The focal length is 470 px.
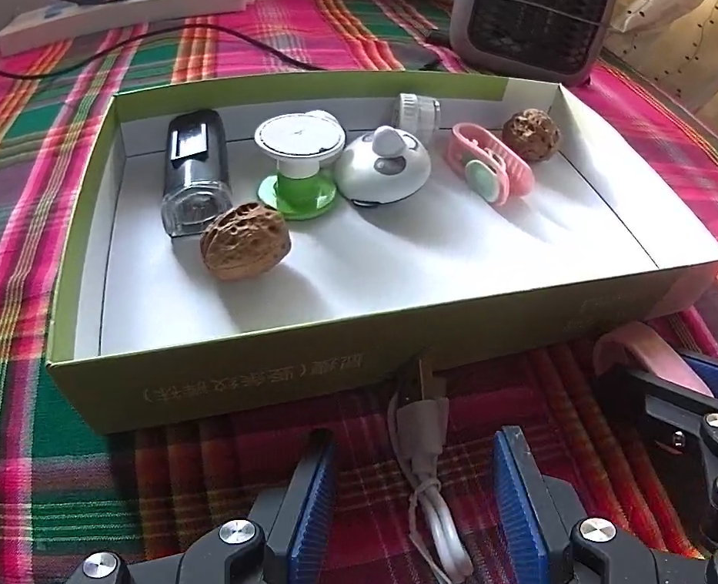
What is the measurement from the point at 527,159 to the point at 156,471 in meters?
0.223

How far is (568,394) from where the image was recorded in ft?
0.480

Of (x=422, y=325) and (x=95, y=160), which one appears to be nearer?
(x=422, y=325)

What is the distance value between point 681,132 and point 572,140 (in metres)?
0.197

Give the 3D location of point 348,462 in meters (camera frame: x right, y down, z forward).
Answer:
(-0.004, 0.047, 0.126)

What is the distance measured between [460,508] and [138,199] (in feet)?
0.557

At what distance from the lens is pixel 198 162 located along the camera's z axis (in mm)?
170

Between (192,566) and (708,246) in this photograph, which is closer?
(192,566)

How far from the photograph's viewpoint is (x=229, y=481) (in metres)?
0.118

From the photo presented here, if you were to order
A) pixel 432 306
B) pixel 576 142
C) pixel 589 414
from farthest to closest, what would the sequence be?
pixel 576 142 → pixel 589 414 → pixel 432 306

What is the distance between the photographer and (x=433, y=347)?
13.1 cm

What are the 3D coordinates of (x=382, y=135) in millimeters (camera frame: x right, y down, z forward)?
(9, -63, 185)

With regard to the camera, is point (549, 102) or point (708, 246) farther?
point (549, 102)

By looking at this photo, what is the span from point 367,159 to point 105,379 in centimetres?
13.1

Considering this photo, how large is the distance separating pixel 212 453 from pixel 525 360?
0.105 m

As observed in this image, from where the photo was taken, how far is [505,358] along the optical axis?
154 millimetres

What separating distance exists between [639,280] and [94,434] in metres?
0.180

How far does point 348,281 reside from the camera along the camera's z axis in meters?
0.166

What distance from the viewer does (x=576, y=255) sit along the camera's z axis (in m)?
0.191

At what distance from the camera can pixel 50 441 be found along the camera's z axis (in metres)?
0.117

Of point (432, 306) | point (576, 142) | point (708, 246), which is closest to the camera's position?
point (432, 306)

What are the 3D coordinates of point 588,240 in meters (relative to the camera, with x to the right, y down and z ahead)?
(0.105, -0.025, 0.199)

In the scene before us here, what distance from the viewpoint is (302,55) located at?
305 millimetres
